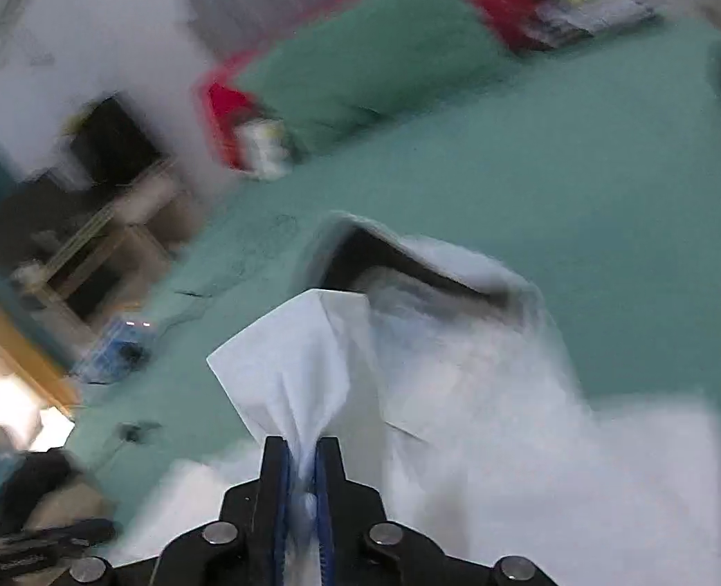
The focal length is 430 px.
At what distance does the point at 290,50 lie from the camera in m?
1.002

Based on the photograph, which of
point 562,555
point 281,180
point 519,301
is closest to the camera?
point 562,555

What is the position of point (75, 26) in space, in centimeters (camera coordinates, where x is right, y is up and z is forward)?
(-131.4, 139.2, 144.8)

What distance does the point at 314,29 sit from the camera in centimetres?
95.9

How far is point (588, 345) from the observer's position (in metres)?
0.278

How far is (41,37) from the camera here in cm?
146.2

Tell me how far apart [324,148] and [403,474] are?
1009 mm

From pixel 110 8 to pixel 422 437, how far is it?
2171 mm

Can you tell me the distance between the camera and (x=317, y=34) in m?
0.954

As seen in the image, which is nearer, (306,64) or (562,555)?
(562,555)

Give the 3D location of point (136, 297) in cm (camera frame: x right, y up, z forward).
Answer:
(-104.1, 0.0, 180.3)

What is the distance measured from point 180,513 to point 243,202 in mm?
1029

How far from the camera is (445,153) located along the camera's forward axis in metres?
0.691

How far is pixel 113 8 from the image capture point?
1.405 metres

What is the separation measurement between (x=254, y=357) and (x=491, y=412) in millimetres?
179

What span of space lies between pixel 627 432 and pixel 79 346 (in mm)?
1744

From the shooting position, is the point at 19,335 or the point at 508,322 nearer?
the point at 508,322

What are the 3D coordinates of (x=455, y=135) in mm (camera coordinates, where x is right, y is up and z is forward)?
(182, 293, 743)

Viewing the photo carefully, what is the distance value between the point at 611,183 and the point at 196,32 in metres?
1.732

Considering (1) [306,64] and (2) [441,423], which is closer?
(2) [441,423]

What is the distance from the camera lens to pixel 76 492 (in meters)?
0.389

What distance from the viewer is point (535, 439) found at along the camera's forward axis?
0.761 ft

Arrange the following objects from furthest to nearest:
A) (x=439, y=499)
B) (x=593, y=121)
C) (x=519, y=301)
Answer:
(x=593, y=121)
(x=519, y=301)
(x=439, y=499)
